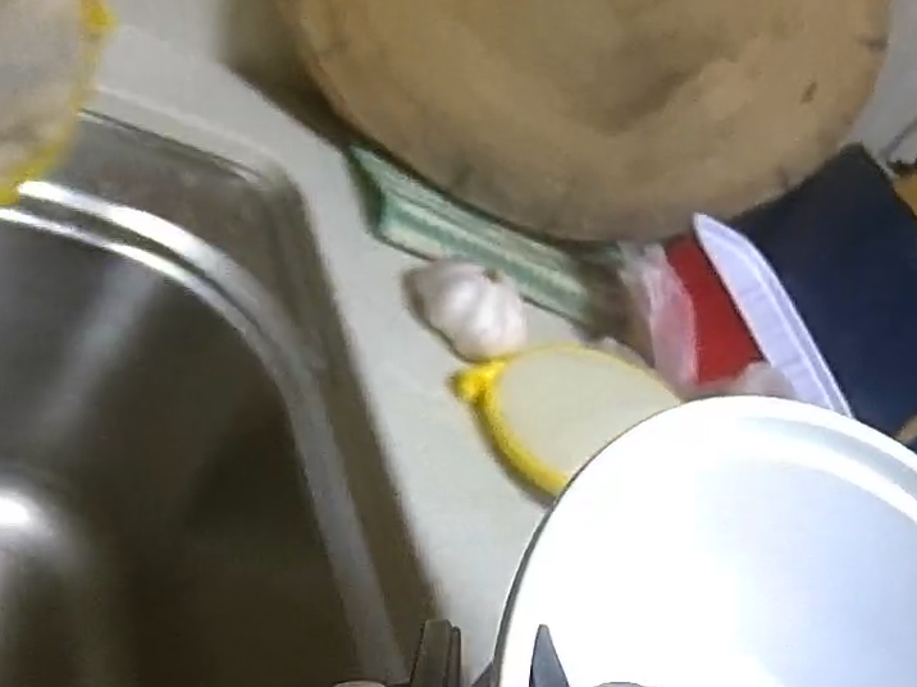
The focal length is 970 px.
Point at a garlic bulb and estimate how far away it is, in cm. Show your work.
Position in the image: (474, 306)
Endpoints: (448, 260), (496, 358)
Apparent size = √((496 - 448)² + (358 - 260)²) = 109 px
True size ≈ 4.9 cm
Distance = focal length · true size / apparent size = 970 · 4.9 / 109 = 43.6 cm
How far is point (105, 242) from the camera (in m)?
0.372
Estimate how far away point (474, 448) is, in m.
0.394
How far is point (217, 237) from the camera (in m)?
0.409
